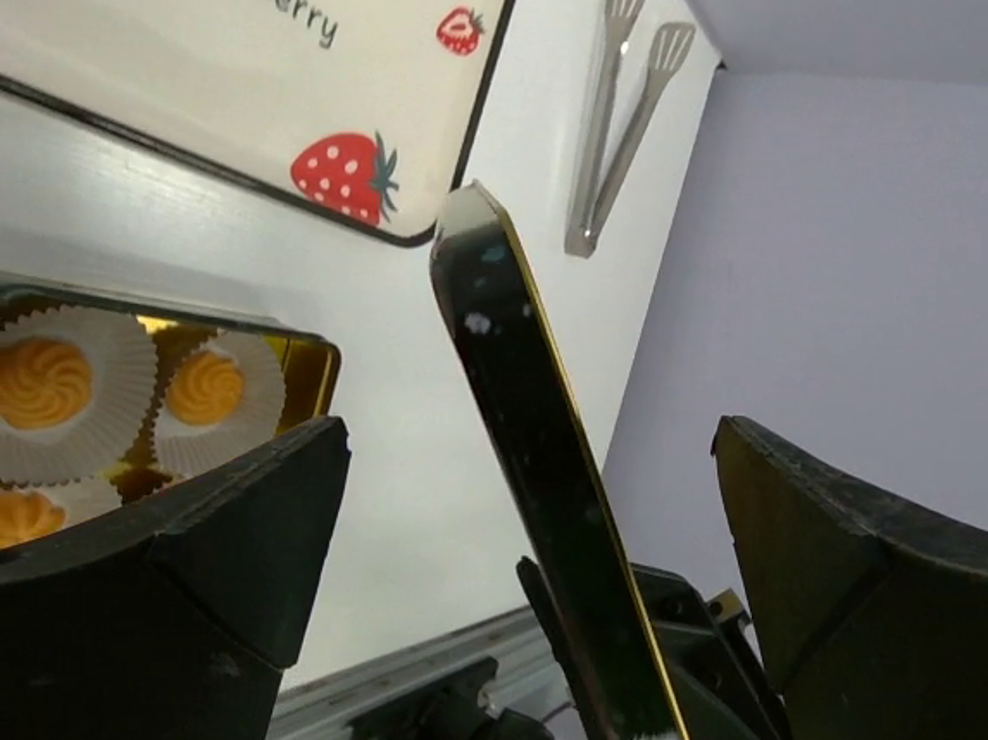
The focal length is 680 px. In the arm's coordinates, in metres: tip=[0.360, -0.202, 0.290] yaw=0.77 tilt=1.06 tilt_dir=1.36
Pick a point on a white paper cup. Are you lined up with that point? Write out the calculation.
White paper cup: pixel (75, 449)
Spot straight below the gripper: (16, 263)
Error right in the picture ≈ -0.004 m
Error up in the picture ≈ -0.088 m
Picture right, in the arm's axes = (cos(yaw), sin(yaw)) = (cos(0.77), sin(0.77)) = (0.718, 0.696)
Picture up, in the arm's axes = (-sin(yaw), cos(yaw)) = (-0.696, 0.718)
Move = error right × picture right + error up × picture up = -0.004 × (0.718, 0.696) + (-0.088) × (-0.696, 0.718) = (0.058, -0.066) m
New position = tip + move = (0.360, -0.202) + (0.058, -0.066) = (0.418, -0.268) m
Distance to move = √(0.058² + (-0.066)²) = 0.088 m
Lined up (within 0.02 m)? 0.088 ≥ 0.02, so no
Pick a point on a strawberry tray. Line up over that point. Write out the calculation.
Strawberry tray: pixel (312, 68)
Spot straight below the gripper: (16, 263)
Error right in the picture ≈ 0.164 m
Error up in the picture ≈ 0.080 m
Picture right, in the arm's axes = (cos(yaw), sin(yaw)) = (cos(0.77), sin(0.77)) = (0.718, 0.696)
Picture up, in the arm's axes = (-sin(yaw), cos(yaw)) = (-0.696, 0.718)
Move = error right × picture right + error up × picture up = 0.164 × (0.718, 0.696) + 0.080 × (-0.696, 0.718) = (0.062, 0.172) m
New position = tip + move = (0.360, -0.202) + (0.062, 0.172) = (0.422, -0.030) m
Distance to move = √(0.062² + 0.172²) = 0.183 m
Lined up before moving (within 0.02 m)? 0.183 ≥ 0.02, so no
